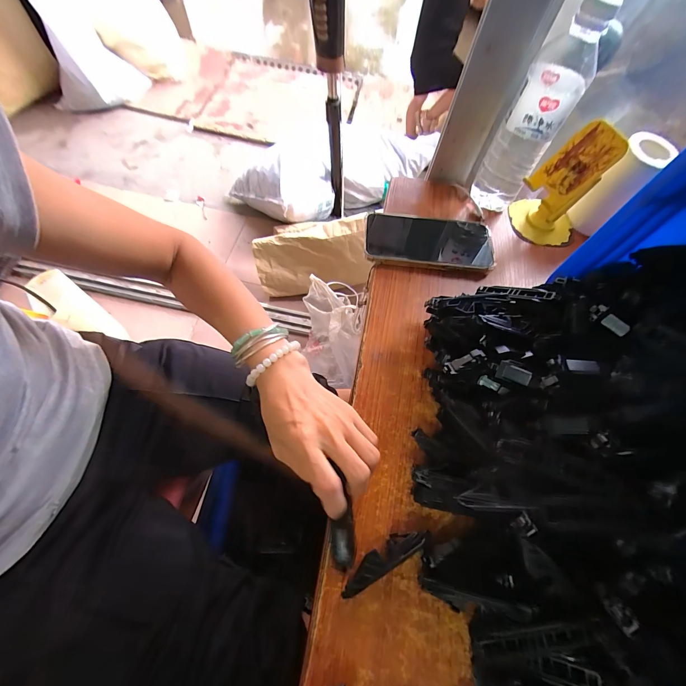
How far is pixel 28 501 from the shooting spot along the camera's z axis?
0.920 ft

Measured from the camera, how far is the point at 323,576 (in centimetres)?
25.2

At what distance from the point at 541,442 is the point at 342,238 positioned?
0.773m

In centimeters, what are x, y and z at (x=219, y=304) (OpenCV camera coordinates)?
(-12.8, -4.0, 32.7)

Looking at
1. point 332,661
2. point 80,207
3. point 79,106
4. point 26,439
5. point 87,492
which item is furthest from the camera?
point 79,106

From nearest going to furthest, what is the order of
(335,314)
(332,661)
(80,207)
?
1. (332,661)
2. (80,207)
3. (335,314)

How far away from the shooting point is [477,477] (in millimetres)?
252

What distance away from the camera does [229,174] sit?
4.241ft

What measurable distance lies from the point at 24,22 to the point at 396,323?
2.022 metres

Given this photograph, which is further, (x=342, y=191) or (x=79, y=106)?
(x=79, y=106)

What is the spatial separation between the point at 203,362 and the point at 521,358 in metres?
0.392

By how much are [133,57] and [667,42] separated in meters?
1.903

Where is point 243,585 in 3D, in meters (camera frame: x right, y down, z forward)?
(-0.120, 0.294, 0.381)

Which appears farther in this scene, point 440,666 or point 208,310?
point 208,310

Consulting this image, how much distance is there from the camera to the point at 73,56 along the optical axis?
47.33 inches

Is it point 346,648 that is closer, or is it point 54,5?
point 346,648

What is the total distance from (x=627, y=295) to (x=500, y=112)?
0.946ft

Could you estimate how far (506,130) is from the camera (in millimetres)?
376

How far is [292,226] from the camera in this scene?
1063 mm

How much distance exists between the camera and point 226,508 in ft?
2.060

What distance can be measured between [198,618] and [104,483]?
178mm

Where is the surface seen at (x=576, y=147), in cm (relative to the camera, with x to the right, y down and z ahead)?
(28.1, -23.4, 37.8)

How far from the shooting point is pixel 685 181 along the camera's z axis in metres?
0.240
